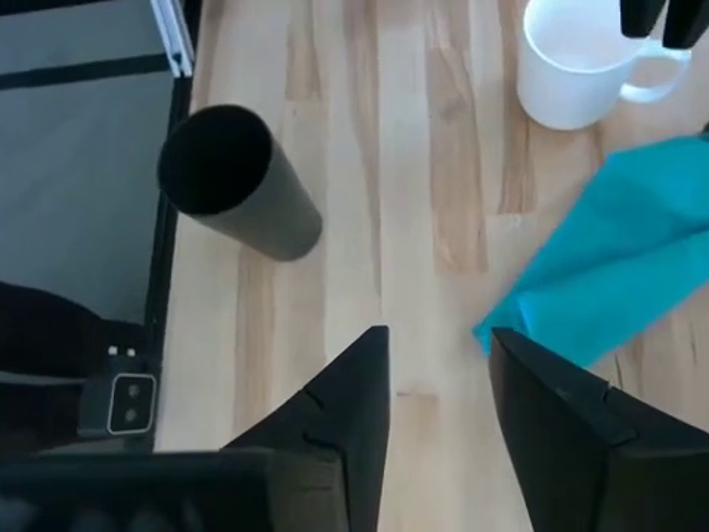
Operator: In gripper-forward terms, how far away is the black cup from the tips?
1) 68 millimetres 2) 257 millimetres 3) 106 millimetres 4) 165 millimetres
Robot: 2)
Operator: Which way, and how far, should the hand shift sideways to be centered on the black cup?
1) left 141 millimetres 2) right 141 millimetres
Robot: 1)
Operator: How far do the fingertips need to slide left or right to match up with the teal cloth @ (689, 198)?
1) right 202 millimetres 2) left 202 millimetres
Robot: 1)
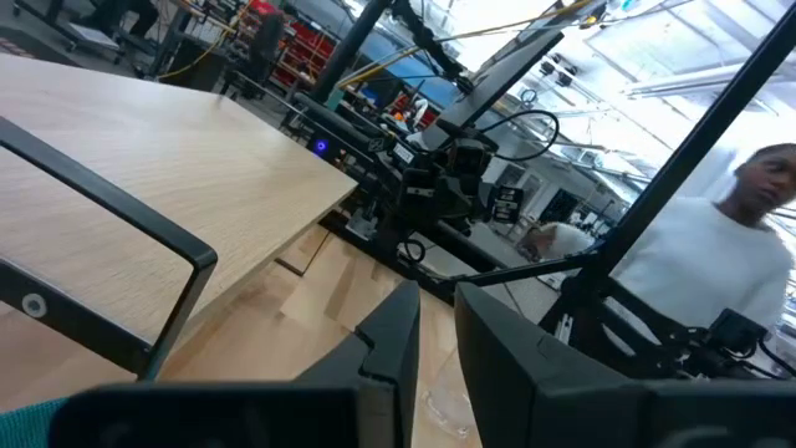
Operator: In gripper-forward terms, how far away is the teal cloth @ (23, 422) from the tips?
1) 26 millimetres 2) 76 millimetres 3) 37 millimetres 4) 53 millimetres
Robot: 3)
Operator: Which way, and how far, should the hand shift sideways to be centered on the teal cloth @ (23, 422)?
1) right 174 millimetres 2) left 174 millimetres
Robot: 2)
